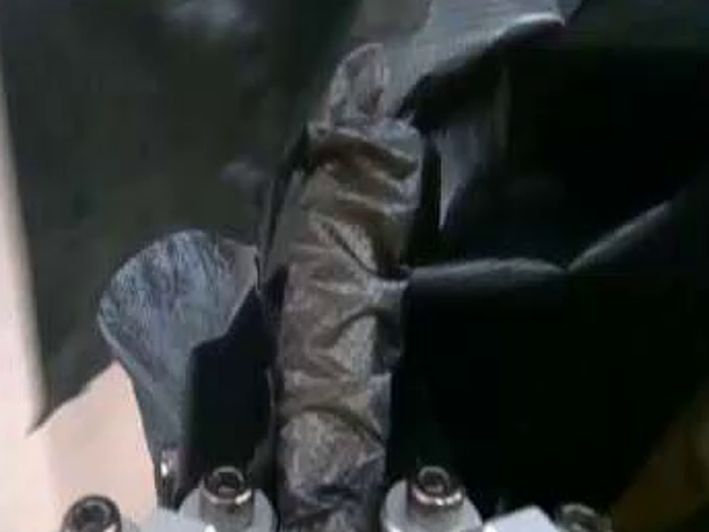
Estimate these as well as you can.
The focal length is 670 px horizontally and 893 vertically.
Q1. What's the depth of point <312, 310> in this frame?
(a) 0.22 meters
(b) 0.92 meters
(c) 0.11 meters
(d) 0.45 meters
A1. c

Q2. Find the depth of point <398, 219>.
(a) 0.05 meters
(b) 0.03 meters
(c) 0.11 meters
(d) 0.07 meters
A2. c

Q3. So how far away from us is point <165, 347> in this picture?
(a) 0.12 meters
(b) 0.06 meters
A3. a

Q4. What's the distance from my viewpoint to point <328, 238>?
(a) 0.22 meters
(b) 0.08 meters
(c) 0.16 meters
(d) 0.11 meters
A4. d

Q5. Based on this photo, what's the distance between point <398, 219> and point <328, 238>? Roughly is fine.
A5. 0.01 meters

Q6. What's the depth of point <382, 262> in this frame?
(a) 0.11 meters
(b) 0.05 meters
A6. a

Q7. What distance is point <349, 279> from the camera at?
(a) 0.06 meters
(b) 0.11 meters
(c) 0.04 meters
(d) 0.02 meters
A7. b

